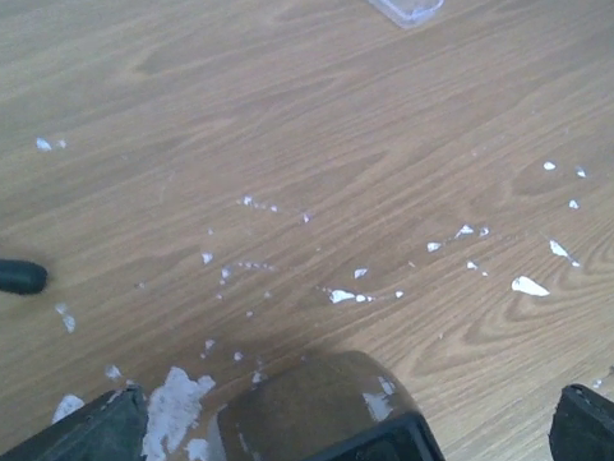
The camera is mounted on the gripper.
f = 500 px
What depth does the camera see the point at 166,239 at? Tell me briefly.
The depth at the point at 166,239 is 31.3cm.
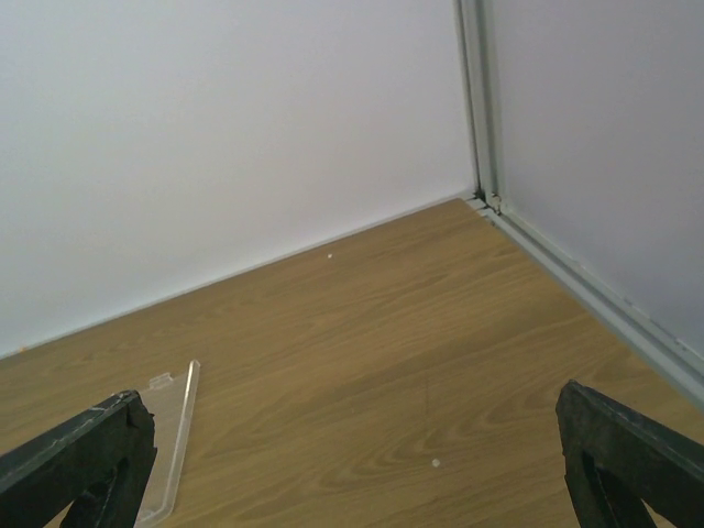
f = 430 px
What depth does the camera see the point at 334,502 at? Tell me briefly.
The depth at the point at 334,502 is 27.0cm.
